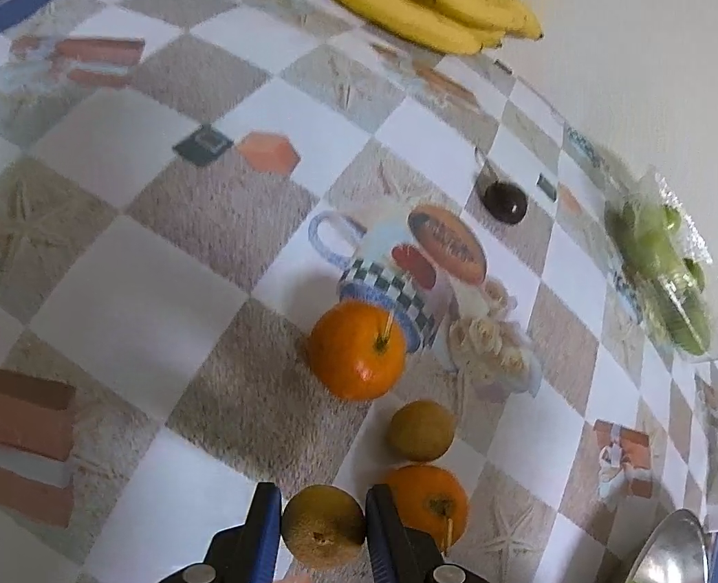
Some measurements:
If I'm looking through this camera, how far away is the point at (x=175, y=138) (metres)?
0.18

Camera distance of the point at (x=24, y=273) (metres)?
0.13

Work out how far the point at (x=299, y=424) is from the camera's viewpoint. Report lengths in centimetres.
15

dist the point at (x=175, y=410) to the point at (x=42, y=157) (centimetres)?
13

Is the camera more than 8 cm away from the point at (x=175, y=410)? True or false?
True

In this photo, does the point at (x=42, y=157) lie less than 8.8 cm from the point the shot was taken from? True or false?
False

